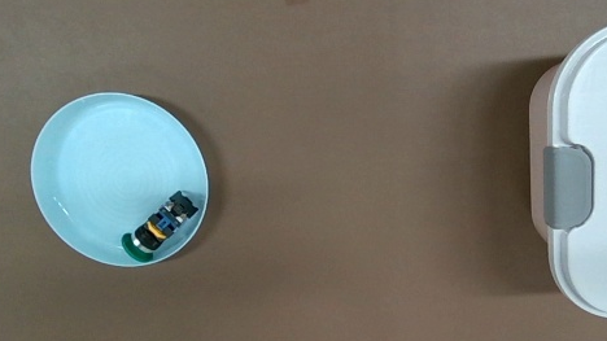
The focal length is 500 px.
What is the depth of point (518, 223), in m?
0.55
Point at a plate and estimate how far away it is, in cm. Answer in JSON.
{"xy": [113, 154], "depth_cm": 53.5}
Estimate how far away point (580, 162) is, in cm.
38.2
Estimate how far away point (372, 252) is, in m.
0.56
